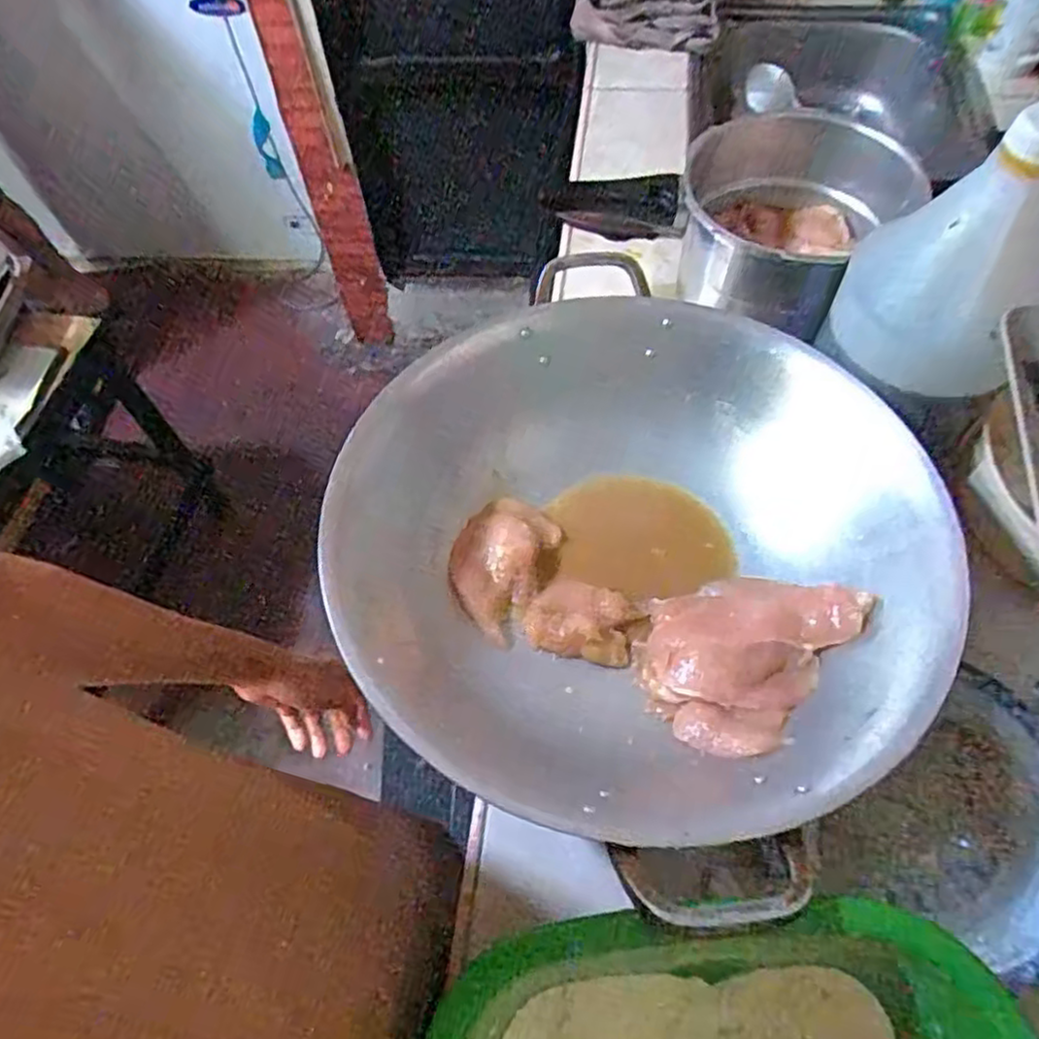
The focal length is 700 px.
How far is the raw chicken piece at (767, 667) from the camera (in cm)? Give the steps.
Opposite edges: (638, 641), (853, 640)
Actual size: about 15.9 cm
Apparent size = sqrt((853 - 638)^2 + (641 - 640)^2) = 215 px
Depth = focal length * actual size / apparent size = 700 * 15.9 / 215 = 51.8 cm
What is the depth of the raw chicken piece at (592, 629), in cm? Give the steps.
Opposite edges: (526, 609), (636, 635)
Actual size: about 9.0 cm
Apparent size = sqrt((636 - 526)^2 + (635 - 609)^2) = 113 px
Depth = focal length * actual size / apparent size = 700 * 9.0 / 113 = 55.8 cm
